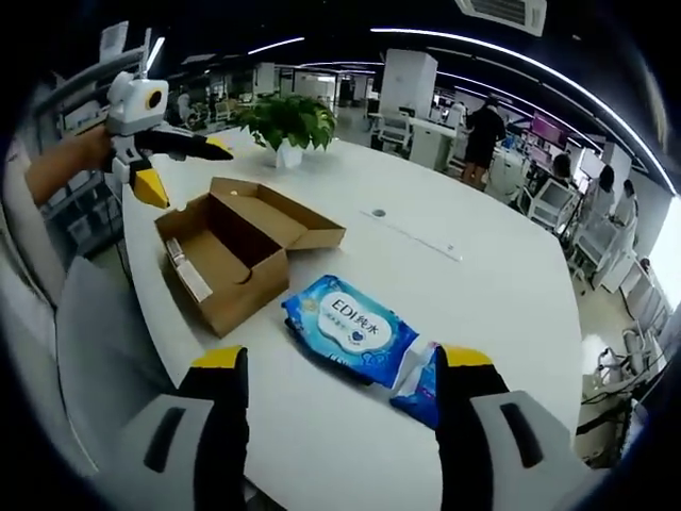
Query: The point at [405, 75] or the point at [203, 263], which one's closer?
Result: The point at [203, 263].
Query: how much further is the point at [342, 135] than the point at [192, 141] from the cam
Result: 4316 mm.
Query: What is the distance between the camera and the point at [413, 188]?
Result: 764 mm.
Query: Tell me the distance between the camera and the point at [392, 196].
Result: 693 mm.
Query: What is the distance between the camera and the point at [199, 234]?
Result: 461 mm.
